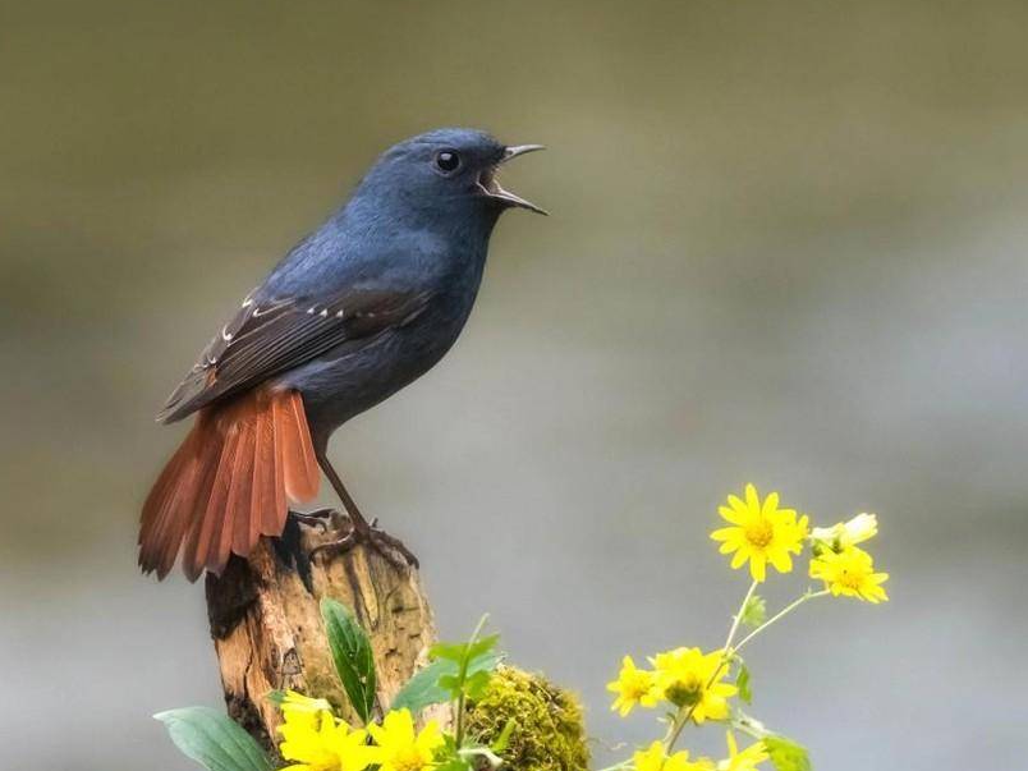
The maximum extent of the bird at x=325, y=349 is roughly 13.1 cm.
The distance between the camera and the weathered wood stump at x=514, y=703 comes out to 60.7 cm.
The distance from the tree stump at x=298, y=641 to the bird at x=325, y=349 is 7.7 cm.
